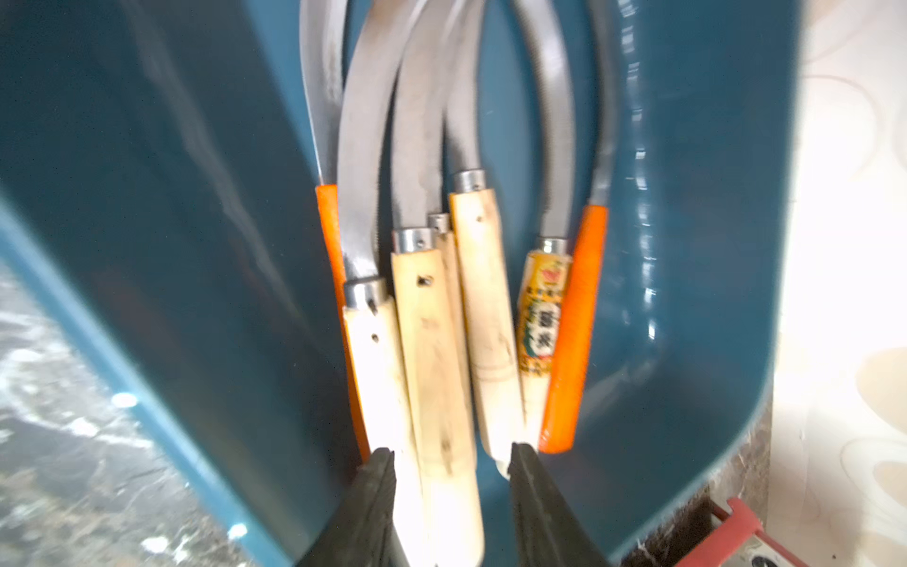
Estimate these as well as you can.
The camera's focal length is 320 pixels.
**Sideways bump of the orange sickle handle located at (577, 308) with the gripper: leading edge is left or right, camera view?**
right

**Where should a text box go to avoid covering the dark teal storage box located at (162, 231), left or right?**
right

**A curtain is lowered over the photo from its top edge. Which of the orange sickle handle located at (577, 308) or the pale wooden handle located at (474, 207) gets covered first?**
the pale wooden handle

